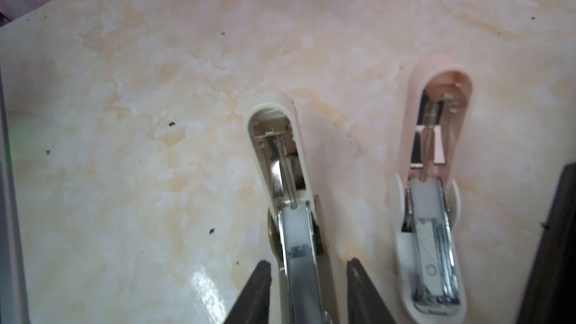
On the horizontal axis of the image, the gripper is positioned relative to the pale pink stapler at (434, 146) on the left.
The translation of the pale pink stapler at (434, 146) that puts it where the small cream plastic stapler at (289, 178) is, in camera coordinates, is 0.067 metres left, 0.015 metres down and 0.006 metres forward.
